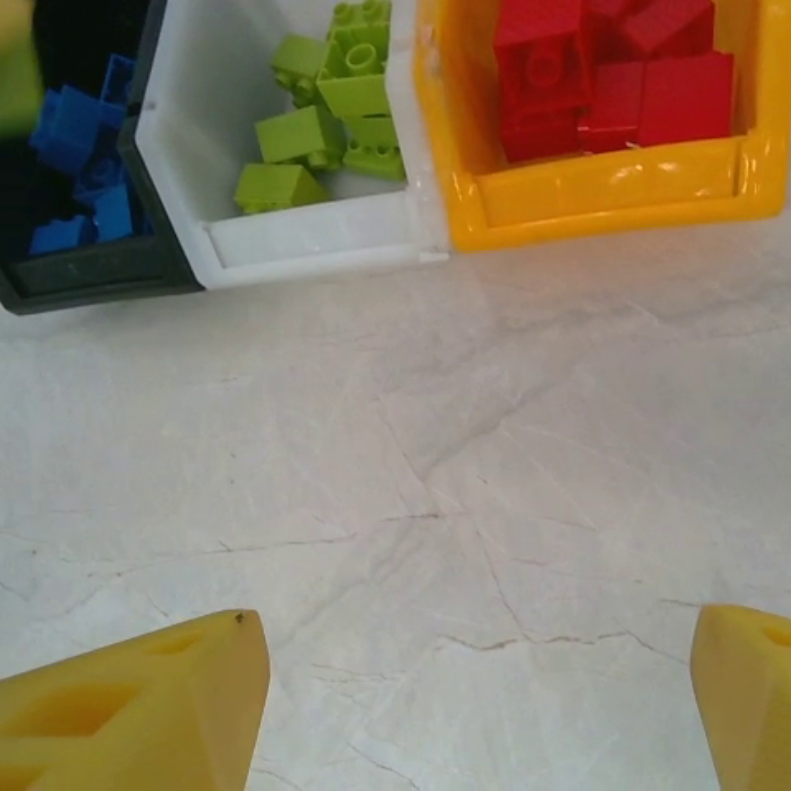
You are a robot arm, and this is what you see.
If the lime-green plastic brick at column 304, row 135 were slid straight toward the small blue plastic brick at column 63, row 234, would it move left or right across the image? Left
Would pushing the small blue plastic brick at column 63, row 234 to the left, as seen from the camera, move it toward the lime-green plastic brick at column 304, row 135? No
